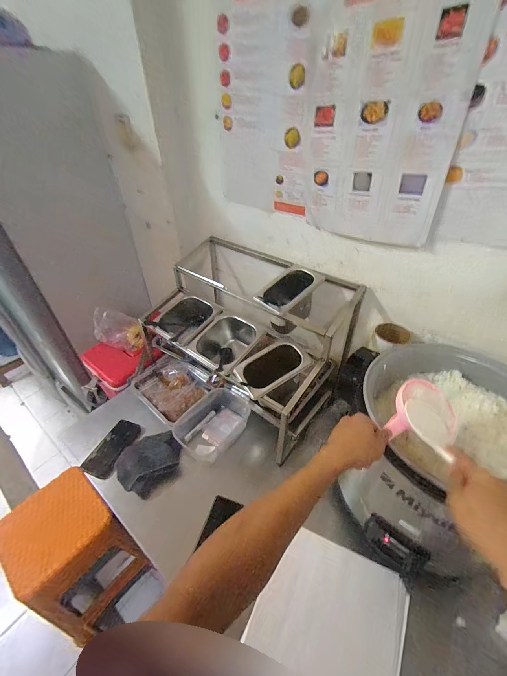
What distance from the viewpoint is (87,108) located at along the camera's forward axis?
3.419 feet

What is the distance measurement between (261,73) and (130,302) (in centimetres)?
94.1

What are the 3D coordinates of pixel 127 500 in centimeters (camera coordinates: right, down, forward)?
(-31.4, 40.5, 71.5)

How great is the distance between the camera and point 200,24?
2.183ft

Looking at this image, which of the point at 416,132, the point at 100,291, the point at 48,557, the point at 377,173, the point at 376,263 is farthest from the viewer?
the point at 100,291

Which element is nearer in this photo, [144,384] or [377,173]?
[377,173]

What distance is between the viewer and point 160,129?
799 millimetres

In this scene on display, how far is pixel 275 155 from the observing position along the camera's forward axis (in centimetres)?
69.7

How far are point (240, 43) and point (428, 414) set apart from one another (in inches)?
32.82

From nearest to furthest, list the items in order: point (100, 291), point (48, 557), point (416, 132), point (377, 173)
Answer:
point (416, 132)
point (377, 173)
point (48, 557)
point (100, 291)

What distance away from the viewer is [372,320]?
0.785 meters

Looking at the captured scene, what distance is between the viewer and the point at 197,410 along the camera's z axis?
85.3 cm

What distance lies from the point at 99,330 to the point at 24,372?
1634 mm

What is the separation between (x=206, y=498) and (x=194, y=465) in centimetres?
8.6

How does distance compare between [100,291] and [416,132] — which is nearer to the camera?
[416,132]

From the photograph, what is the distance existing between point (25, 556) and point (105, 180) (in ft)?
4.388

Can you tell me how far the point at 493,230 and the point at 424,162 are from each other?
178mm

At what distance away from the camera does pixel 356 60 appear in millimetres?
508

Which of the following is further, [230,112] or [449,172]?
[230,112]

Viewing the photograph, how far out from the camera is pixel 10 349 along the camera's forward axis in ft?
6.629

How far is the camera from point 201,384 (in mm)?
920

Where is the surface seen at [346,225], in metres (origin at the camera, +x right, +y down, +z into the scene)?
(0.216, -0.264, 0.671)

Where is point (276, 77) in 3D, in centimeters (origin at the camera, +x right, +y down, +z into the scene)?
(4.9, -55.3, 60.9)
